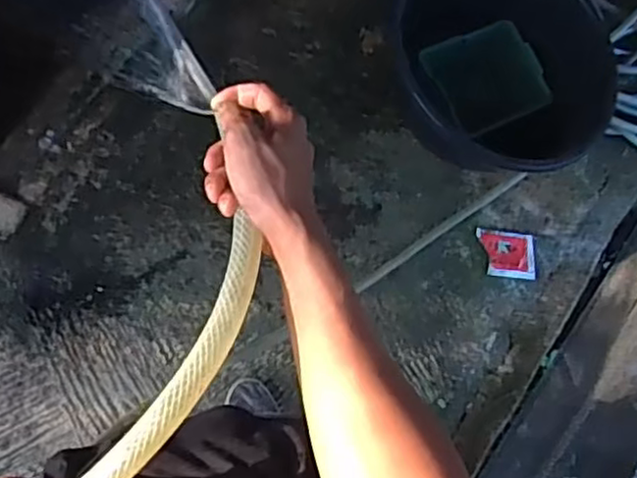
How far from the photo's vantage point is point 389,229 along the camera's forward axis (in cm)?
156.4

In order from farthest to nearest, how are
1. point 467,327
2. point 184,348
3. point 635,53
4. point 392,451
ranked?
point 635,53 > point 467,327 > point 184,348 > point 392,451

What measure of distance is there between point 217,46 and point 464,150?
0.613 m

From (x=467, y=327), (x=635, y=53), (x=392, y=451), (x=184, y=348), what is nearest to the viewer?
(x=392, y=451)

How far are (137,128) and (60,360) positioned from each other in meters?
0.487

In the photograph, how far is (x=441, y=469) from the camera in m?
0.379

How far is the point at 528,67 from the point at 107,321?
3.699 feet

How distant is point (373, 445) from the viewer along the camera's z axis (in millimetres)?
397

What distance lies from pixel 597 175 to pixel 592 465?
0.758 m

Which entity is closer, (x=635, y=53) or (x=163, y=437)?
(x=163, y=437)

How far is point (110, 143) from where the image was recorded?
1.433 metres

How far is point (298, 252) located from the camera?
0.455 metres

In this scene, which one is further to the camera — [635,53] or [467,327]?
[635,53]

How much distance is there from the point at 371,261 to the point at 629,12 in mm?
1107

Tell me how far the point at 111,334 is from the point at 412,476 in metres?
1.053

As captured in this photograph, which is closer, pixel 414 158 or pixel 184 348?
pixel 184 348

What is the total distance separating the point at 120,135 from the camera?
1.442 metres

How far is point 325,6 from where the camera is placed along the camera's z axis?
161.0cm

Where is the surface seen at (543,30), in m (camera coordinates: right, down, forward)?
(0.543, -0.495, 1.658)

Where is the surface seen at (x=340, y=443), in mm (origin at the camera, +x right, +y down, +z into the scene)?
(14, 126, 413)

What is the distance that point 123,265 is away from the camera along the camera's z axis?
1375mm

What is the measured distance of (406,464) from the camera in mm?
384

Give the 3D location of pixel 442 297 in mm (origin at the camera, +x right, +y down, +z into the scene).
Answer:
(287, 137, 1550)
